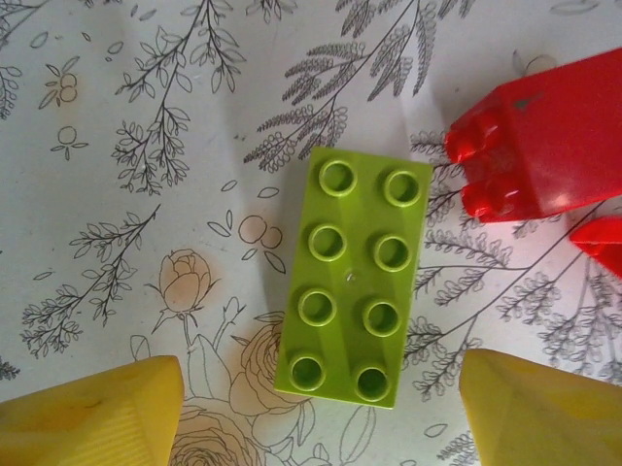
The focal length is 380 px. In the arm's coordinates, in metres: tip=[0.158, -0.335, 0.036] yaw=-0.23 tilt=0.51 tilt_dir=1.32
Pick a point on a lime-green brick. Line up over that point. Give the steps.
Lime-green brick: pixel (351, 275)
Going straight down, the gripper lands at: (321, 368)
Error right in the picture ≈ 0.008 m
Error up in the picture ≈ 0.023 m
Picture right, in the arm's axes = (cos(yaw), sin(yaw)) = (cos(-0.23), sin(-0.23)) = (0.974, -0.228)
Picture up, in the arm's axes = (-sin(yaw), cos(yaw)) = (0.228, 0.974)
Move = error right * picture right + error up * picture up = 0.008 * (0.974, -0.228) + 0.023 * (0.228, 0.974) = (0.013, 0.021) m
Goal = tip + move = (0.158, -0.335) + (0.013, 0.021) = (0.171, -0.314) m
Length of the move = sqrt(0.013^2 + 0.021^2) = 0.025 m
Already lined up (within 0.02 m)? 0.025 >= 0.02, so no
